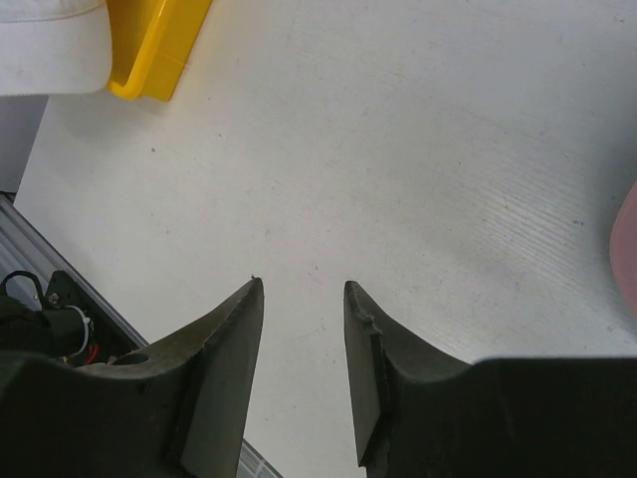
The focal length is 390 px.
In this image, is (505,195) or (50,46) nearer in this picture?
(505,195)

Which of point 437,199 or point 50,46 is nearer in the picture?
point 437,199

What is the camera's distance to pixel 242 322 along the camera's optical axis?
10.8cm

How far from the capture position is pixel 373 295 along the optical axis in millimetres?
353

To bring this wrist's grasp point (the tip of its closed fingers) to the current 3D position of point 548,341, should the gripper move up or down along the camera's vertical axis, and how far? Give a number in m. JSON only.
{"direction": "down", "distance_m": 0.056}

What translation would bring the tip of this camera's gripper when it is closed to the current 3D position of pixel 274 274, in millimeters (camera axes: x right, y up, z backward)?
(-39, -14, -251)

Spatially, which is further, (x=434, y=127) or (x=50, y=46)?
(x=50, y=46)

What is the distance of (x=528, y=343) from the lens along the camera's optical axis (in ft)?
0.972

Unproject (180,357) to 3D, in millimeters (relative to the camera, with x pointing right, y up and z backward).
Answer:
(-27, -22, -75)

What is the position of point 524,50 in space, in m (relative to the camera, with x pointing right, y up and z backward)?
(0.160, 0.152, -0.300)

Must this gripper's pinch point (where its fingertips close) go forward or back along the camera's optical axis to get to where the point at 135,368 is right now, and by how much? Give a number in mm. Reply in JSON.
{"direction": "back", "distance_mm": 86}

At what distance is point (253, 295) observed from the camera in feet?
0.418

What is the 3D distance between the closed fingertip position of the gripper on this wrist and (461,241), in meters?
0.211

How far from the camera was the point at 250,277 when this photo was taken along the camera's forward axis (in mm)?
415

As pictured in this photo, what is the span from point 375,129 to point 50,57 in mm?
331

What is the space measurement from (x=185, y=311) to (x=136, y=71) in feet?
0.880

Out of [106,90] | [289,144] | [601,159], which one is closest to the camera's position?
[601,159]

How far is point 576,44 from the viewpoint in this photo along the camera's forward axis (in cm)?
28.5

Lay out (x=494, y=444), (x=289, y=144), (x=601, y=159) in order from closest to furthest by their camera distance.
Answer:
(x=494, y=444)
(x=601, y=159)
(x=289, y=144)

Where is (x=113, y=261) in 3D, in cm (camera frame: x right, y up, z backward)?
(-27.2, -2.2, -51.5)

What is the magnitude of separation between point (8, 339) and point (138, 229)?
179 mm

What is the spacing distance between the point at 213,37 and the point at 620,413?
1.654 feet

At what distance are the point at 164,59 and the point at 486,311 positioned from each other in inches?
16.51

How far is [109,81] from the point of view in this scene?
43.0 centimetres

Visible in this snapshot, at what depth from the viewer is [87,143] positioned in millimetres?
545

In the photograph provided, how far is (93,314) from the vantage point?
1.700ft

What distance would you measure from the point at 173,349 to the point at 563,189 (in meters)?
0.303
